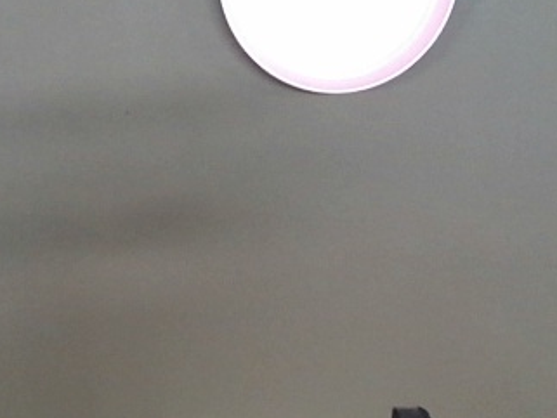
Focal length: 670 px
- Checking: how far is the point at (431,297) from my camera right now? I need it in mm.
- Around 657 mm
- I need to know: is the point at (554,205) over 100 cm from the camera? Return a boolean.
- False
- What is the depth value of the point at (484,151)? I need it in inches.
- Around 24.1 in
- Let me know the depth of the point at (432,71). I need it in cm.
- Around 59.0 cm
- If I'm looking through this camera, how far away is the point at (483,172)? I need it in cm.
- Around 61.9 cm
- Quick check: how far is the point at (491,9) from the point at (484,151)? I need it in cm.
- Around 12.5 cm
